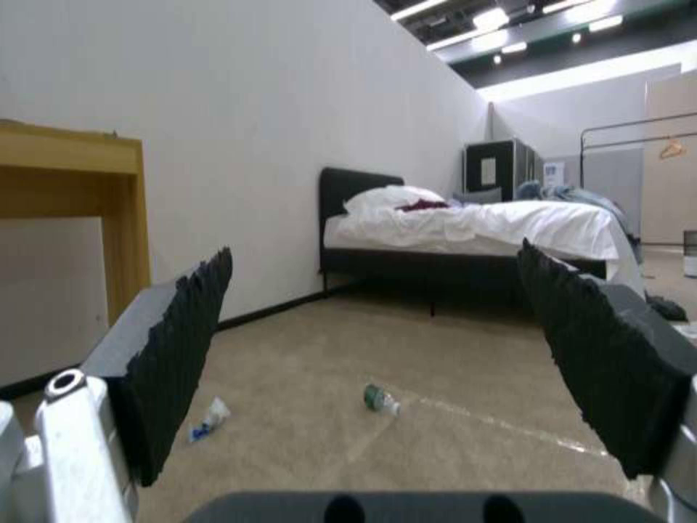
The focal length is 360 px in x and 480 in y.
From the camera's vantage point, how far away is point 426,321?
2315mm

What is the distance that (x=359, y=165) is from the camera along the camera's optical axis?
3.407 m

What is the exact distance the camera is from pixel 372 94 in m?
3.552

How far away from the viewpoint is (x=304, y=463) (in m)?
1.040

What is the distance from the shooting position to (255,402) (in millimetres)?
1389

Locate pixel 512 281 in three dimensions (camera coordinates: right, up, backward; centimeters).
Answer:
(96.8, -9.5, -209.2)

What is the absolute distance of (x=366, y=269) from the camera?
2695 millimetres

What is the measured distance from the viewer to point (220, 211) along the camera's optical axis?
7.305 feet

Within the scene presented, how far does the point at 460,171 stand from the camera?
5565 mm

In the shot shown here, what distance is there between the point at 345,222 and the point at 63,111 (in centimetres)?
178.5

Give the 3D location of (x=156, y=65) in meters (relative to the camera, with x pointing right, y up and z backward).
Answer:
(-1.045, 0.788, -1.898)

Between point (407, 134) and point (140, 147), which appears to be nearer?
point (140, 147)

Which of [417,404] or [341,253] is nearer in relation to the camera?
[417,404]

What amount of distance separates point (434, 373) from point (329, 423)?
565 mm

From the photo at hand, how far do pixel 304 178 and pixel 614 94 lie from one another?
5.255 meters

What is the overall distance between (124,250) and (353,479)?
1217 millimetres

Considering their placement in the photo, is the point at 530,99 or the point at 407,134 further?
the point at 530,99

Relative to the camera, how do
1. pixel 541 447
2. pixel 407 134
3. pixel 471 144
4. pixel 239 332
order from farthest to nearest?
1. pixel 471 144
2. pixel 407 134
3. pixel 239 332
4. pixel 541 447

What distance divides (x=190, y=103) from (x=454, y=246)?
173.6 centimetres

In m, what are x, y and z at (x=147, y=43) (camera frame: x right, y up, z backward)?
(-1.075, 0.858, -1.859)

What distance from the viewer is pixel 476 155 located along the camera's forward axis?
18.066 ft

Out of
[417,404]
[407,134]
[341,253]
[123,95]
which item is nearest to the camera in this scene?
[417,404]

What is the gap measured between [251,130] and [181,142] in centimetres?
51.5
